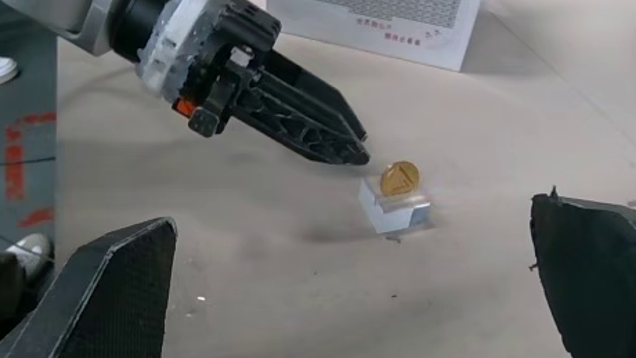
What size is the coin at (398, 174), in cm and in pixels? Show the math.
Actual span ≈ 1.8 cm
Endpoints: (396, 162), (402, 194)
Span in pixels = √((402 − 396)² + (194 − 162)²) = 33 px
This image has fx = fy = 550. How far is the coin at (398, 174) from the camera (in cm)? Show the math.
Depth = focal length × actual span ÷ span in pixels = 550 × 1.8 ÷ 33 = 30.0 cm
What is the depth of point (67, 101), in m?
0.363
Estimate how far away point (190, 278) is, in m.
0.269
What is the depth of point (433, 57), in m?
0.412
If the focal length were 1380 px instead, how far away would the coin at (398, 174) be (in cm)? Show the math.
Depth = focal length × actual span ÷ span in pixels = 1380 × 1.8 ÷ 33 = 75.3 cm
